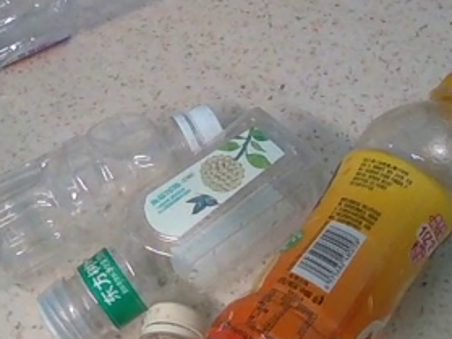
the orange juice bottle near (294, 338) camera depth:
26.1cm.
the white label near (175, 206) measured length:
7.6cm.
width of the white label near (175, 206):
2.6cm.
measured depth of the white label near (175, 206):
32.2cm.
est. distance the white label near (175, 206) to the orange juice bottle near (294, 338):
8.9cm.
